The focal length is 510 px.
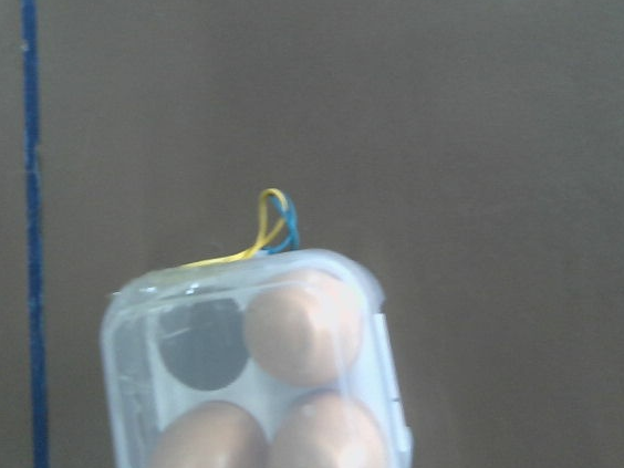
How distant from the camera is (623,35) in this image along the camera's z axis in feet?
0.654

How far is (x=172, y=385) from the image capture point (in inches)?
8.55

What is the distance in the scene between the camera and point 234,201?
0.804ft

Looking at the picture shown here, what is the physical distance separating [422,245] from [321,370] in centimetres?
7.4

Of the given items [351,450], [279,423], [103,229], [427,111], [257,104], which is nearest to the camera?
[351,450]

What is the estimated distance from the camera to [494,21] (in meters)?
0.214

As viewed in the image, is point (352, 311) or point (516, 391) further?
point (516, 391)

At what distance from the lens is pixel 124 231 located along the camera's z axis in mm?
262

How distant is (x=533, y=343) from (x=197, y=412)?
0.137m

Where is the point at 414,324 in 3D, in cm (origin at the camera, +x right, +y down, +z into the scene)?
(4.4, 3.9, 21.9)

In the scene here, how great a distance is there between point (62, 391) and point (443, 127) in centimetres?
23.2

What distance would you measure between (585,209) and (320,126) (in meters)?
0.117

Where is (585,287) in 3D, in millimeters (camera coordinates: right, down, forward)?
(108, 21, 201)

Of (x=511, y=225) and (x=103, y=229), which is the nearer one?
(x=511, y=225)

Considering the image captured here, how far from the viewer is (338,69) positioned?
0.764ft

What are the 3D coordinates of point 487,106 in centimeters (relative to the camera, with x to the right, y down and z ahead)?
(7.4, -5.4, 21.3)

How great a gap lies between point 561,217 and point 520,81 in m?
0.059

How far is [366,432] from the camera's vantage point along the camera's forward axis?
178mm

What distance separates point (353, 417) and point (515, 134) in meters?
0.130

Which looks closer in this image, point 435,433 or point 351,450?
point 351,450

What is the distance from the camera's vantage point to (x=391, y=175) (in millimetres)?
224

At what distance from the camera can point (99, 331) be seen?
0.265 metres

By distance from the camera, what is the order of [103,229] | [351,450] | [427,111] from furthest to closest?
[103,229] > [427,111] > [351,450]
